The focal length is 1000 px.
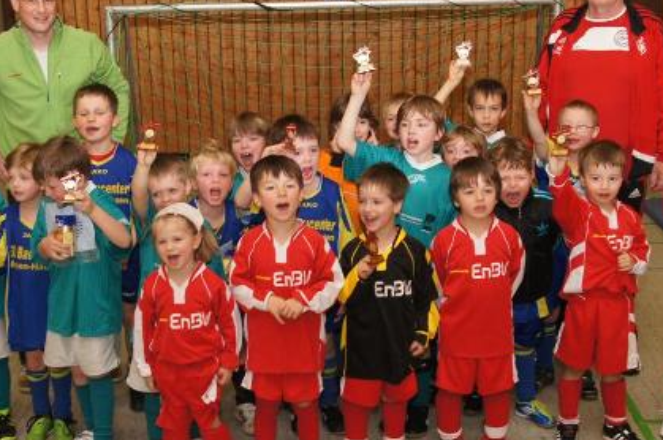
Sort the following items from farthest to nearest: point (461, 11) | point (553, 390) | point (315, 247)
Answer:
point (461, 11)
point (553, 390)
point (315, 247)

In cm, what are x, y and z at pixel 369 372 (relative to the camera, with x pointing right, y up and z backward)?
(15, -60, -389)

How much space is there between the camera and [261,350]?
3832mm

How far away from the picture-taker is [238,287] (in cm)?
373

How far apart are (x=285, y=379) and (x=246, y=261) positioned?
19.2 inches

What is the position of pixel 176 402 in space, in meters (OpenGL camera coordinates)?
(-0.59, -0.70, -3.80)

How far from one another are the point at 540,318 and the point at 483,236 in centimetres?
72

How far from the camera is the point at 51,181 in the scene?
3.87m

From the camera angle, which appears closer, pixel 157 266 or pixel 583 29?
pixel 157 266

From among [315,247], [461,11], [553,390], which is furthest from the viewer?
[461,11]

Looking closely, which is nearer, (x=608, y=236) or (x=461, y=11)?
(x=608, y=236)

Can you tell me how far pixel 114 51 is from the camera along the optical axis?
875 cm

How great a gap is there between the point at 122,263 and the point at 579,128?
216cm

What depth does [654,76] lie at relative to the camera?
4.86 m

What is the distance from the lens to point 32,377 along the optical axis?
440cm

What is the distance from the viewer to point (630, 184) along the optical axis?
4.91m

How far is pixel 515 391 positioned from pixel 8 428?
7.51 ft

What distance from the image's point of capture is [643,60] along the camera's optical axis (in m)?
4.82

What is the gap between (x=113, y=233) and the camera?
3912 millimetres

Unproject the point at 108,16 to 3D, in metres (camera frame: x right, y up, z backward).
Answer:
(-1.71, 1.56, -7.68)

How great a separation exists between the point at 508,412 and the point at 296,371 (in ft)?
3.12

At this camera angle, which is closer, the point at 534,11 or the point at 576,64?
the point at 576,64

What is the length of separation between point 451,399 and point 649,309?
2324mm
